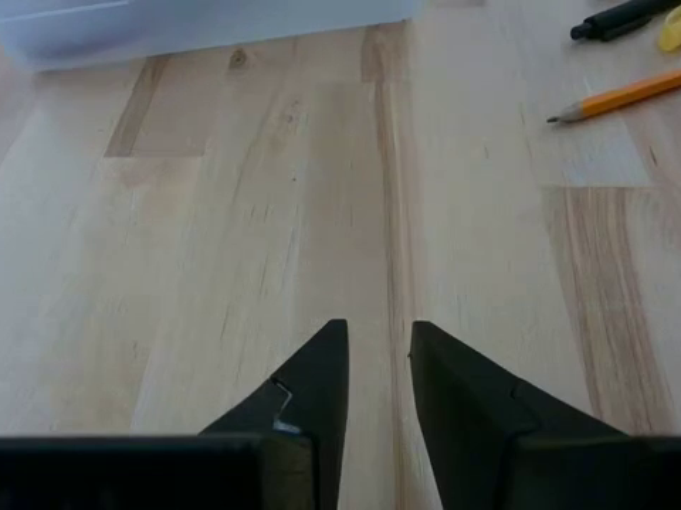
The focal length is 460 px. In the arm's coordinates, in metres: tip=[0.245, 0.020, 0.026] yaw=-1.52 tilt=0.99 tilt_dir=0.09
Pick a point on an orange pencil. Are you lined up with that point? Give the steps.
Orange pencil: at (666, 82)
Where the gripper would land if it went straight down: (378, 393)
Offset right in the image ≈ 0.133 m
Offset up in the image ≈ 0.132 m
Image right, in the arm's axes = (cos(yaw), sin(yaw)) = (cos(-1.52), sin(-1.52)) = (0.051, -0.999)
Image up, in the arm's axes = (-sin(yaw), cos(yaw)) = (0.999, 0.051)
Move = offset right * image right + offset up * image up = 0.133 * (0.051, -0.999) + 0.132 * (0.999, 0.051) = (0.139, -0.126) m
Target = tip + move = (0.245, 0.020) + (0.139, -0.126) = (0.384, -0.106) m
Distance to move = sqrt(0.139^2 + (-0.126)^2) = 0.188 m
Lined up (within 0.02 m)? 0.188 >= 0.02, so no
